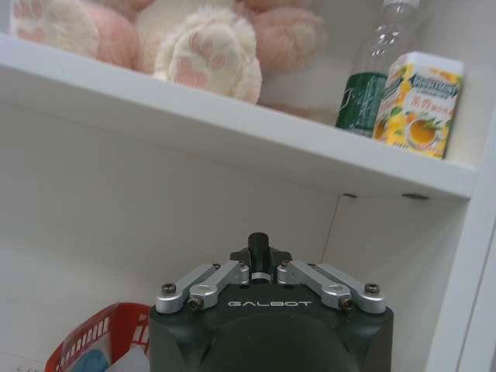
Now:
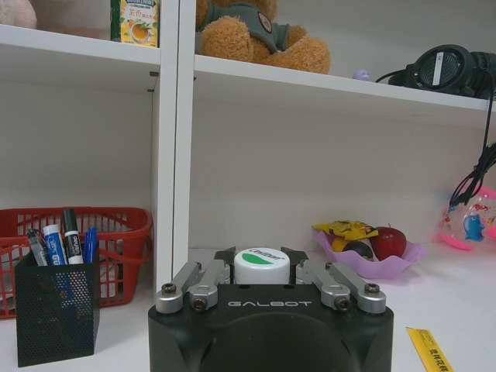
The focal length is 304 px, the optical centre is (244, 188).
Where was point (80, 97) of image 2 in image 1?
[252, 182]
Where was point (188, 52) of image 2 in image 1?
out of view
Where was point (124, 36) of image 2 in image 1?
[394, 136]
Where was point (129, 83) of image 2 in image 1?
[337, 187]
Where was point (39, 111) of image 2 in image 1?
[202, 190]
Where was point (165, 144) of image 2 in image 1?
[443, 344]
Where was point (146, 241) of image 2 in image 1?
out of view
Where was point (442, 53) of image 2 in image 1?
out of view
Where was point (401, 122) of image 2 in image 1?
out of view
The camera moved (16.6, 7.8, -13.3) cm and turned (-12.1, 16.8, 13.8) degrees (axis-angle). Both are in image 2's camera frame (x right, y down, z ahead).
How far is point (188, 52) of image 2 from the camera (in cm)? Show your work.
In image 1: out of view, so can't triangulate
Estimated depth ≈ 34.7 cm
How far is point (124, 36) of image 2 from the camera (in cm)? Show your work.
In image 1: (394, 136)
Lens distortion: small
With the camera's turn undone = (394, 136) rotated by (12.1, -16.8, -13.8) degrees = (278, 51)
Disparity in x = 278 - 124 = 154 px
Pixels from centre = 278 - 244 = 34 px
Depth = (focal length * move right - pixels from centre * move ahead) / disparity = (304 * 16.6 - 34 * (-13.3)) / 154 = (5046.4 - (-452.2)) / 154 = 5498.6 / 154 = 35.7 cm
